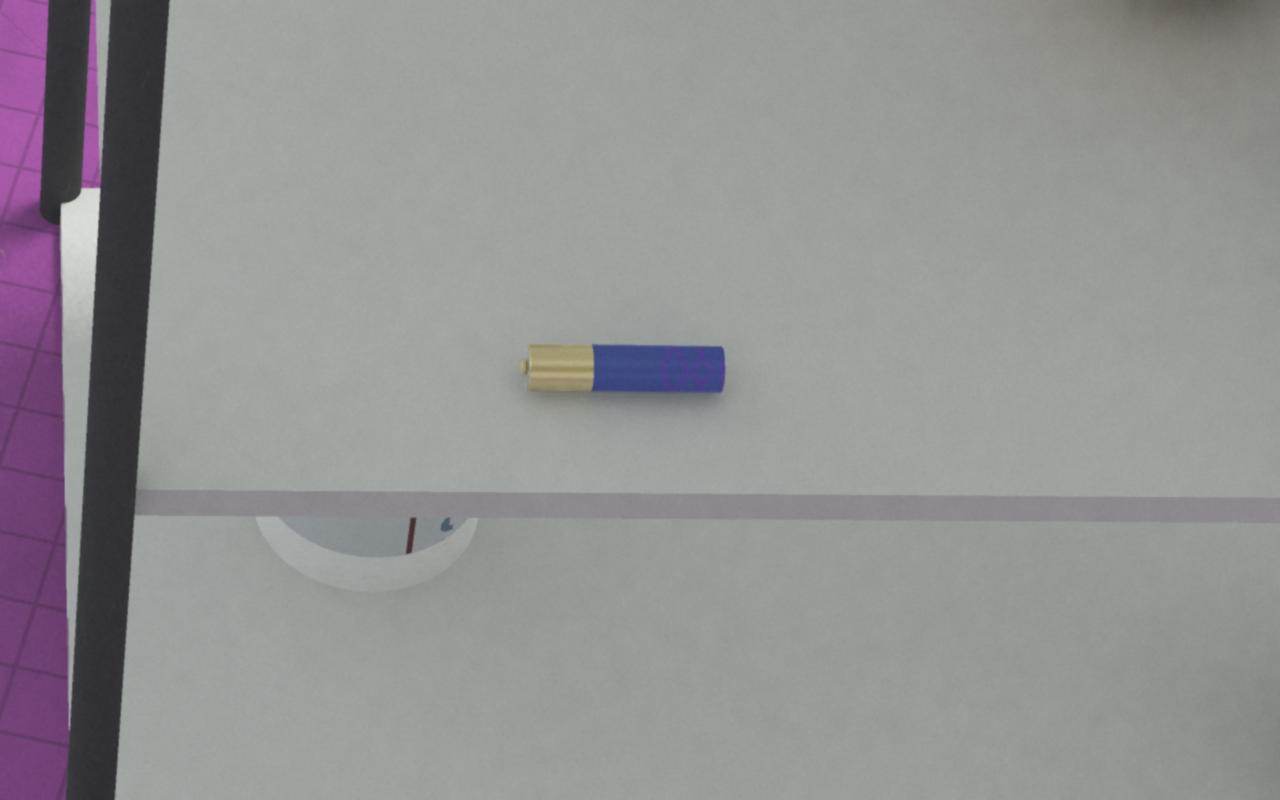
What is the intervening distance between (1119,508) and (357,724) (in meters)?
0.274

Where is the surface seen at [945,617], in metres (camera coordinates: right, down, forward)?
(0.082, 0.058, 1.444)

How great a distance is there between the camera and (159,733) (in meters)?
1.391

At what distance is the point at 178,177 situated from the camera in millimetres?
1226

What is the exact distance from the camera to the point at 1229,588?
1.462m

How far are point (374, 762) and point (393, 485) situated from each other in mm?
229

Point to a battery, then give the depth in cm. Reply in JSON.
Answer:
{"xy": [624, 368], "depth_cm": 119.3}

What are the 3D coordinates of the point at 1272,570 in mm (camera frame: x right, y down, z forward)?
(172, 46, 1467)

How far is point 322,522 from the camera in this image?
4.621 ft

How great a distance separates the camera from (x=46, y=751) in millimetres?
1394

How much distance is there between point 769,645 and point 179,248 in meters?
0.277

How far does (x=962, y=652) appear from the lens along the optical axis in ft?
4.716

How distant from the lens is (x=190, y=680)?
1.403 m

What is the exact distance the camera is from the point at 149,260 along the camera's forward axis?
1.105 m

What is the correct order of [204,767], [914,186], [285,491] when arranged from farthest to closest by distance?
[204,767]
[914,186]
[285,491]

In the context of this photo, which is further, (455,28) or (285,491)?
(455,28)

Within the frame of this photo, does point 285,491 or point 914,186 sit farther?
point 914,186

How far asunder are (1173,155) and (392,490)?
0.704ft
